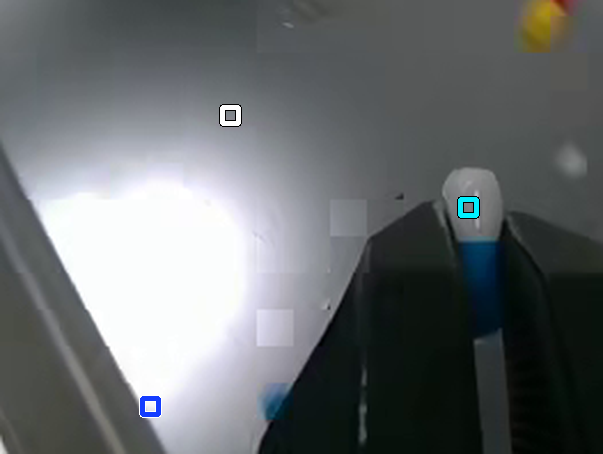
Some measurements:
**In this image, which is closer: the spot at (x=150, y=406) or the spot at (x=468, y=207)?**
The spot at (x=468, y=207).

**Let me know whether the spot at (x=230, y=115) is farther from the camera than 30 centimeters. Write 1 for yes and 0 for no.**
0

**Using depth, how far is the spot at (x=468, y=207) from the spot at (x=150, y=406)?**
8.9 centimeters.

